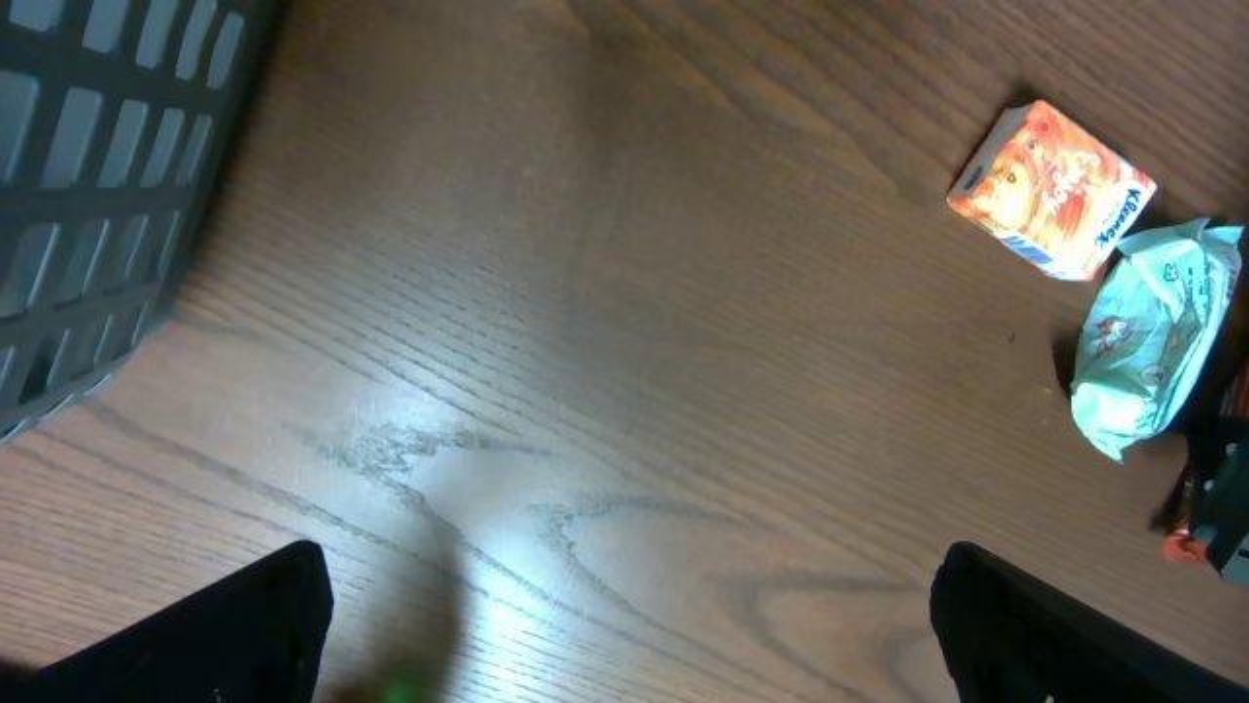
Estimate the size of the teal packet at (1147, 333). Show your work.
Physical size ~ 12.2 cm
Endpoints: (1098, 448), (1198, 219)
Size in the image = sqrt((1198 - 1098)**2 + (448 - 219)**2) = 250 px
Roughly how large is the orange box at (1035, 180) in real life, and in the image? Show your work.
Physical size ~ 7.5 cm
Endpoints: (985, 145), (1119, 239)
Size in the image = sqrt((1119 - 985)**2 + (239 - 145)**2) = 164 px
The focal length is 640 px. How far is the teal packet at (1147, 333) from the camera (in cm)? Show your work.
Depth = focal length * physical size / size in the image = 640 * 12.2 / 250 = 31.2 cm
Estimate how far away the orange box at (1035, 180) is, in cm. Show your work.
Depth = focal length * physical size / size in the image = 640 * 7.5 / 164 = 29.3 cm
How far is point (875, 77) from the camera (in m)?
0.288
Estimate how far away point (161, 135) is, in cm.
19.4
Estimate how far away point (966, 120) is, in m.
0.298
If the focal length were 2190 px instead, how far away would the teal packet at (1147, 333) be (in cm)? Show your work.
Depth = focal length * physical size / size in the image = 2190 * 12.2 / 250 = 106.9 cm
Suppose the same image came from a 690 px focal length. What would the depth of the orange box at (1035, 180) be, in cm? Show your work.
Depth = focal length * physical size / size in the image = 690 * 7.5 / 164 = 31.6 cm
